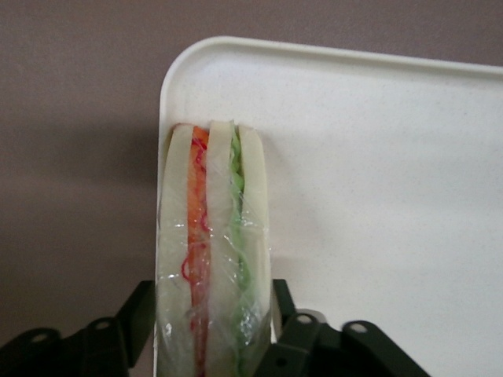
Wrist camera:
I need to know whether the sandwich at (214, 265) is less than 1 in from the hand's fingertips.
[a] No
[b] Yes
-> a
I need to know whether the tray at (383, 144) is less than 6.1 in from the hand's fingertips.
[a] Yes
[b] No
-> a
